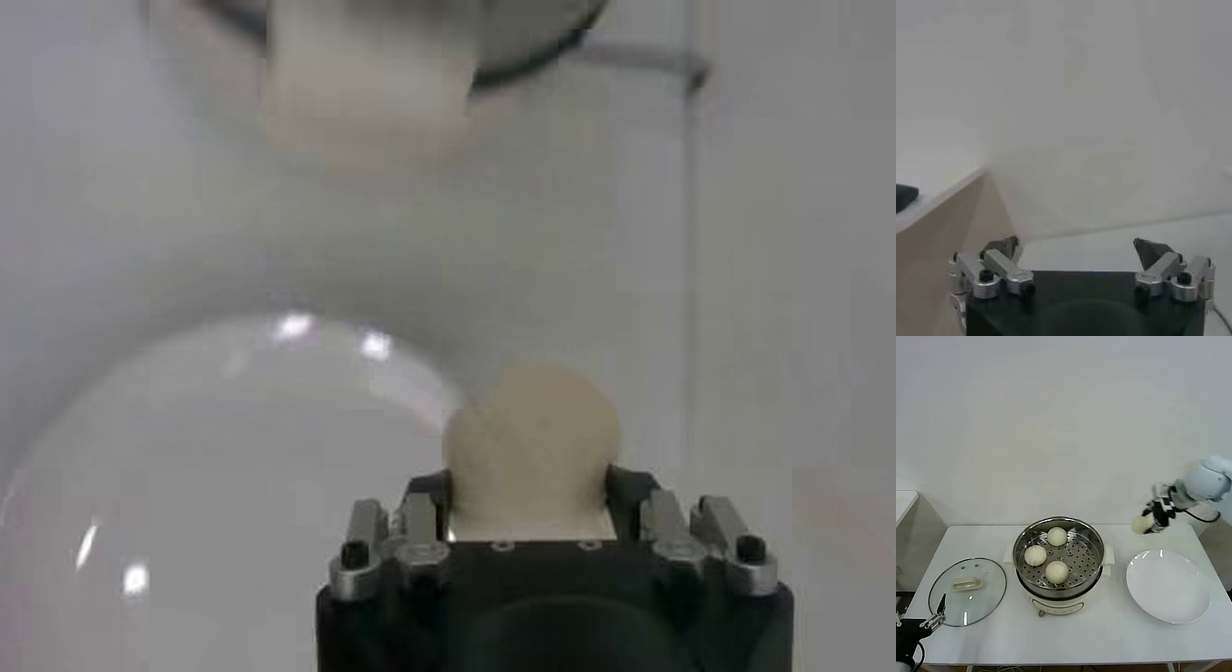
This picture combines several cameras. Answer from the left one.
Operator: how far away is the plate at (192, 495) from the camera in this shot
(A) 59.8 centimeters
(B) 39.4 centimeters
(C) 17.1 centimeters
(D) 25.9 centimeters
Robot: (B)
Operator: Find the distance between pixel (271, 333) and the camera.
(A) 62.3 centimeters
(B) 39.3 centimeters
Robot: (B)
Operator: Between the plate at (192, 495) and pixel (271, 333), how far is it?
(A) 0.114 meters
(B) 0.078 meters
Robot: (A)
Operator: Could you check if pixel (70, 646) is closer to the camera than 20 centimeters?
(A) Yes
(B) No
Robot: (B)
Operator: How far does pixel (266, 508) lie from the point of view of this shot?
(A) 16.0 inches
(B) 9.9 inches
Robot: (A)
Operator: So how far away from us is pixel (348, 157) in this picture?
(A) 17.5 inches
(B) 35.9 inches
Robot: (A)
